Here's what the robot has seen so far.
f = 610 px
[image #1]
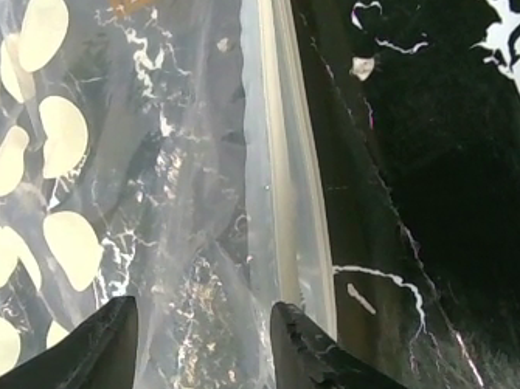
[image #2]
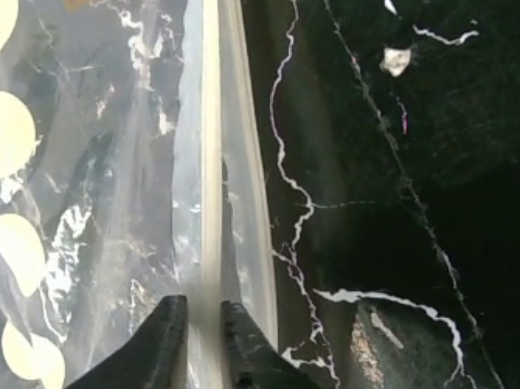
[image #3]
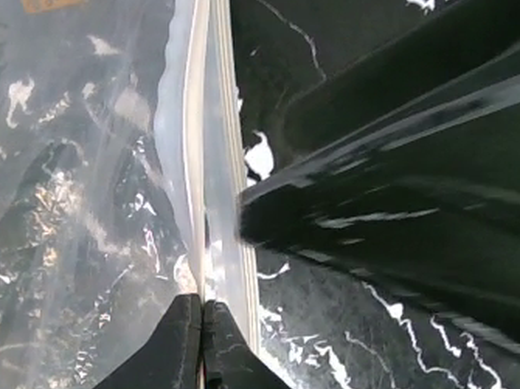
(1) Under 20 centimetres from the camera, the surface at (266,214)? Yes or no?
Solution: Yes
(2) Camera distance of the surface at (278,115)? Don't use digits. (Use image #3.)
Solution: Twenty-nine centimetres
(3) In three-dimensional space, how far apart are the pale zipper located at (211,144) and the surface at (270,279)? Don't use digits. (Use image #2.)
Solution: Four centimetres
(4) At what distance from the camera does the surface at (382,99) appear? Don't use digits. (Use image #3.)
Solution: Sixteen centimetres
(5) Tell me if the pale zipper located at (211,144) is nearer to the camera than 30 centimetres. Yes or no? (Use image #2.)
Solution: Yes
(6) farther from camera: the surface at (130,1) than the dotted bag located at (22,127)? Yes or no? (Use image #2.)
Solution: No
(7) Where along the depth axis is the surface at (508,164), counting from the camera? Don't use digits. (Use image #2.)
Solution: Thirteen centimetres
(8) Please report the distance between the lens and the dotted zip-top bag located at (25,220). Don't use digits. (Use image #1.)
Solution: Twenty-five centimetres
